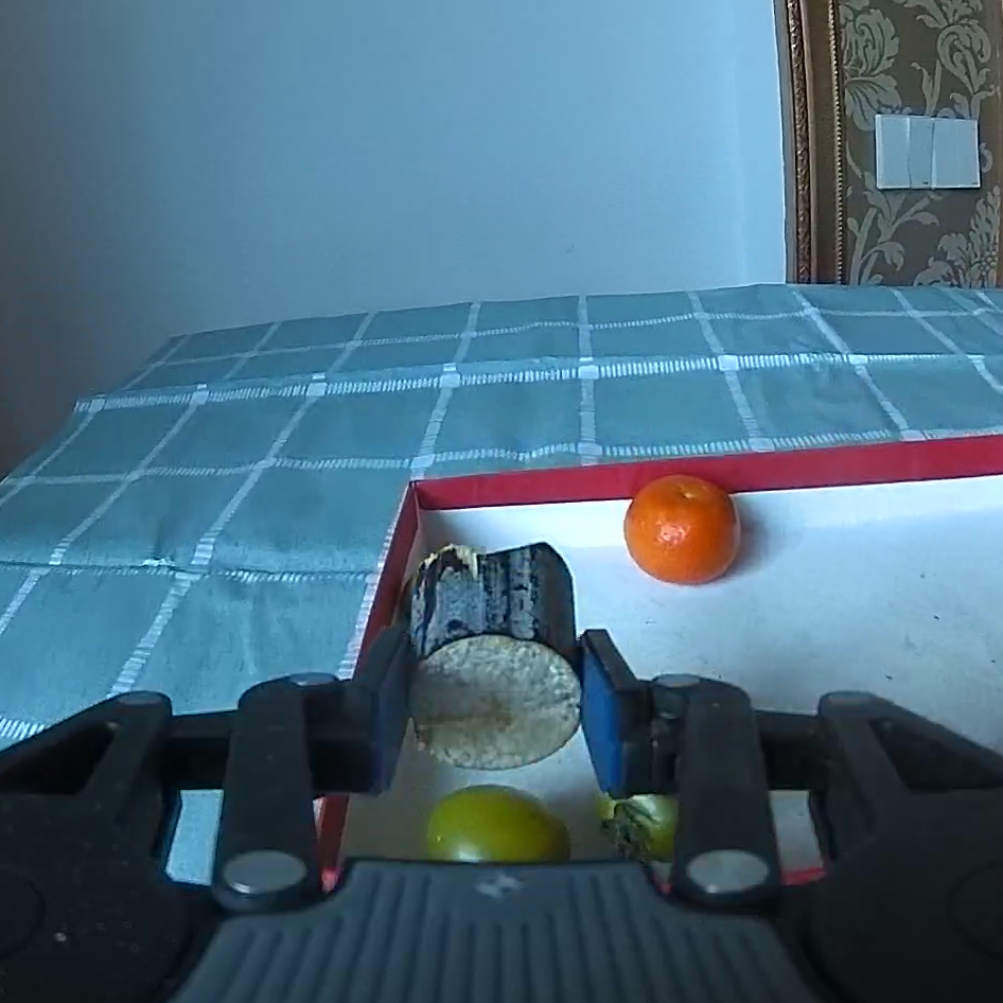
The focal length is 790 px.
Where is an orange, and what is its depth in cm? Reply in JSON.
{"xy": [682, 521], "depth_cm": 28.4}
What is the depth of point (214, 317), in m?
0.83
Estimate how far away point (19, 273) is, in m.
0.76
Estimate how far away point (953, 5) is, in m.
0.74
